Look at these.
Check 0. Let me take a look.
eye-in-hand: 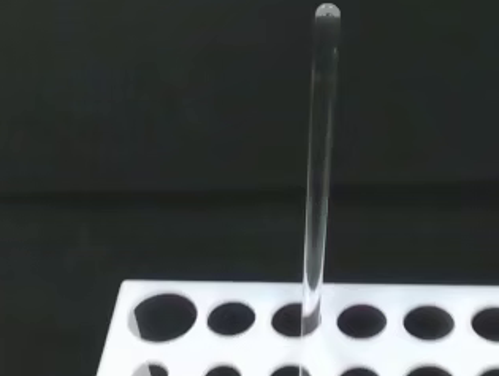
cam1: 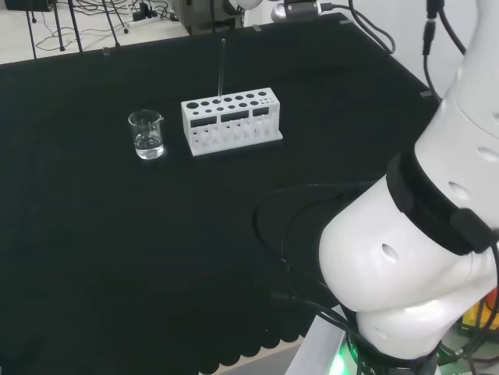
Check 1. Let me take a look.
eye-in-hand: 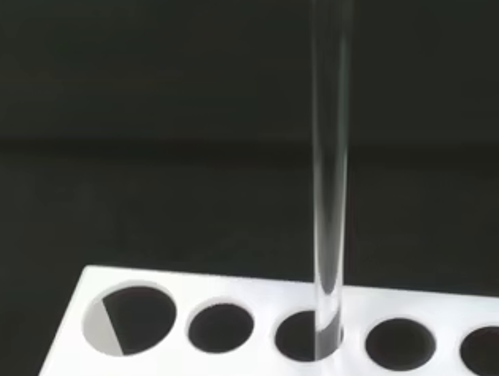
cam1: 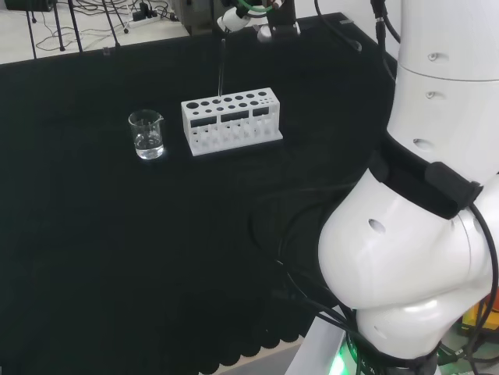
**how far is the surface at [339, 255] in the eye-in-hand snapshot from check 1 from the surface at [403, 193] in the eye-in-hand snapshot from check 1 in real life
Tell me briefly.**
Roughly 0.209 metres.

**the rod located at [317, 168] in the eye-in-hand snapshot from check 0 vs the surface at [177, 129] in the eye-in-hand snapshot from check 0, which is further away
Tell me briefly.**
The more distant is the surface at [177, 129] in the eye-in-hand snapshot from check 0.

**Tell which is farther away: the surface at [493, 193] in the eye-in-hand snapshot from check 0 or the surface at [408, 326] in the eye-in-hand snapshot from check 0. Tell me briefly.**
That would be the surface at [493, 193] in the eye-in-hand snapshot from check 0.

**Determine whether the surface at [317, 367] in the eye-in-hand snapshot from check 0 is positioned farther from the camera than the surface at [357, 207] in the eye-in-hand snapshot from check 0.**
no

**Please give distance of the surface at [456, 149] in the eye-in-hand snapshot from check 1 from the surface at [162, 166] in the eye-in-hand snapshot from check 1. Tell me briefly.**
I get 0.149 metres.

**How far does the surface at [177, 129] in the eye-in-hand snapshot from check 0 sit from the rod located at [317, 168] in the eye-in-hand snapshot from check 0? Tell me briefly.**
That's roughly 0.333 metres.

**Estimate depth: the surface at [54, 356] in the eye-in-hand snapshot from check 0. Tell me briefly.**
Somewhere near 0.528 metres.

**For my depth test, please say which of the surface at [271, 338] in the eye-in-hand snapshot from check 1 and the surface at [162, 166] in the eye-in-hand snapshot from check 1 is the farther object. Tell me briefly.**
The surface at [162, 166] in the eye-in-hand snapshot from check 1 is farther.

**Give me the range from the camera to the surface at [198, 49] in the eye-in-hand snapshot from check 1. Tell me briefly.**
I'd say 0.565 metres.

